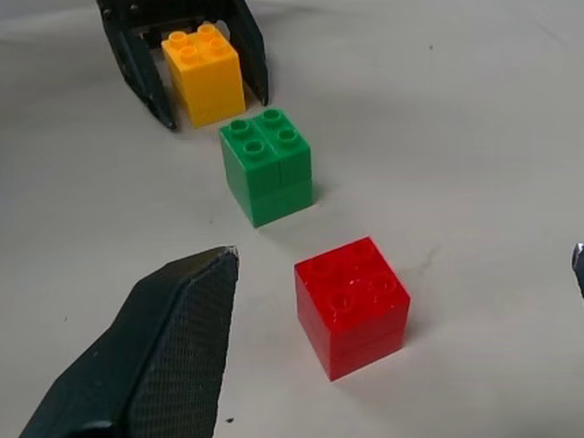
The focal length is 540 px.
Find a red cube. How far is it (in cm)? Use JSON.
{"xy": [354, 301], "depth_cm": 17.0}
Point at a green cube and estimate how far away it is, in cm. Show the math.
Position in the image: (267, 154)
Edges: (253, 119), (285, 215)
Apparent span = sqrt((285 - 253)^2 + (215 - 119)^2) = 101 px
Physical span ≈ 4.4 cm
Distance = focal length * physical span / apparent span = 540 * 4.4 / 101 = 23.5 cm
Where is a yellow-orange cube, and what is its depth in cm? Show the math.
Position in the image: (203, 59)
Edges: (194, 33), (220, 118)
Apparent span = sqrt((220 - 194)^2 + (118 - 33)^2) = 89 px
Physical span ≈ 4.4 cm
Distance = focal length * physical span / apparent span = 540 * 4.4 / 89 = 26.7 cm
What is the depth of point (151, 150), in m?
0.27
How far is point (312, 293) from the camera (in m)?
0.17
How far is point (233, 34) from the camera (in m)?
0.30
